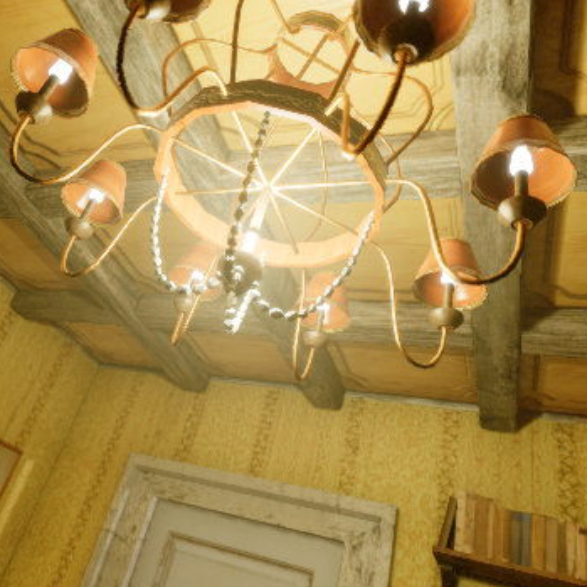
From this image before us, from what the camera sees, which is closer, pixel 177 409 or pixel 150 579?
pixel 150 579

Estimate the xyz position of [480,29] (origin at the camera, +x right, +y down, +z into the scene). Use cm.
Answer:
(37, -53, 110)

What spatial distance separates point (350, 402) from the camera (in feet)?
9.88

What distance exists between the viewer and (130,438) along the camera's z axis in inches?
128

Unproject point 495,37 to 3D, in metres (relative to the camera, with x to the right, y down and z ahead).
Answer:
(0.40, -0.52, 1.11)

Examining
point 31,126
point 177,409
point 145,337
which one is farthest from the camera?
point 177,409

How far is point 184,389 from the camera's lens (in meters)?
3.33

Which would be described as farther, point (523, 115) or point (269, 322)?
point (269, 322)

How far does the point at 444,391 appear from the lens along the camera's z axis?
2.79 meters

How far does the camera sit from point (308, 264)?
1.24 meters

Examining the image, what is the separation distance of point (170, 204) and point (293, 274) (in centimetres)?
110

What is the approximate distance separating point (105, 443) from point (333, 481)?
1452 mm

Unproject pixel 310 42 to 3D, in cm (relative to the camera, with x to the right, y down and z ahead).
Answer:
(4, -63, 133)

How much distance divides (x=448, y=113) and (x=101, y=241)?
5.14 feet

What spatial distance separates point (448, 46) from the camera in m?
0.76

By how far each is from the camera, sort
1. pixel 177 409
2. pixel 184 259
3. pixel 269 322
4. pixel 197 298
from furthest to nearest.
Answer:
1. pixel 177 409
2. pixel 269 322
3. pixel 184 259
4. pixel 197 298

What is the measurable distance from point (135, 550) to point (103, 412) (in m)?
0.90

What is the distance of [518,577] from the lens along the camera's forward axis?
2262 mm

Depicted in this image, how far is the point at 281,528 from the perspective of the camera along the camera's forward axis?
2.78 metres

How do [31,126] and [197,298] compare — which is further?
[31,126]

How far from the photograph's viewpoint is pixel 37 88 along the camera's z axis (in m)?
0.99

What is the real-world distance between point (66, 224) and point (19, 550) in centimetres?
269

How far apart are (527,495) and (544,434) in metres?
0.30
